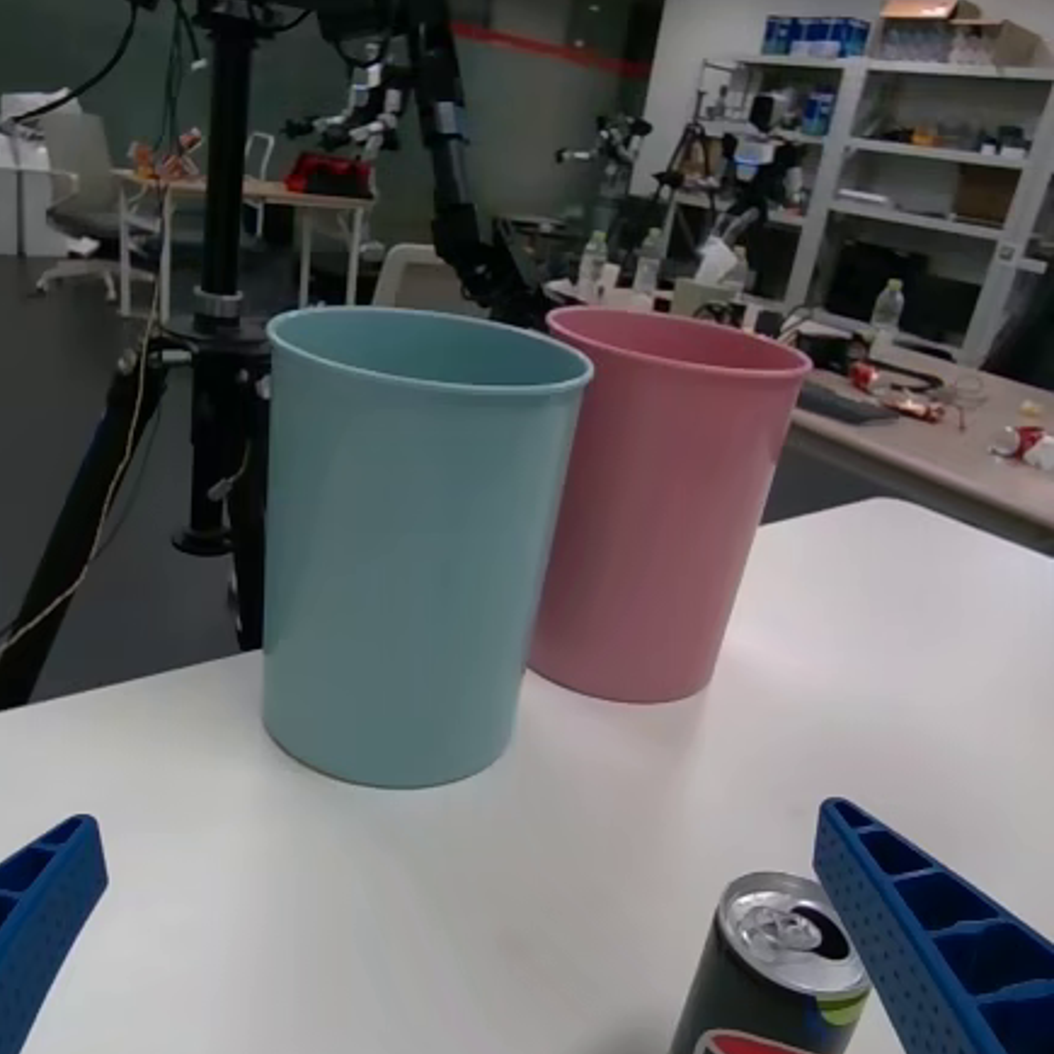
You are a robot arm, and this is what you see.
**Sanity check: how long is the light blue bin at (405, 543) really?
[A] 27 cm
[B] 49 cm**
A

**I'm about to grab the light blue bin at (405, 543). How wide is it?
[A] 23 cm
[B] 14 cm**
B

**Estimate the distance that separates the pink bin at (657, 502) and the can at (762, 1035).
[A] 32 cm
[B] 9 cm
[C] 58 cm
[D] 17 cm**
A

**Out of the can and the light blue bin at (405, 543), which is closer in?
[A] the light blue bin
[B] the can**
B

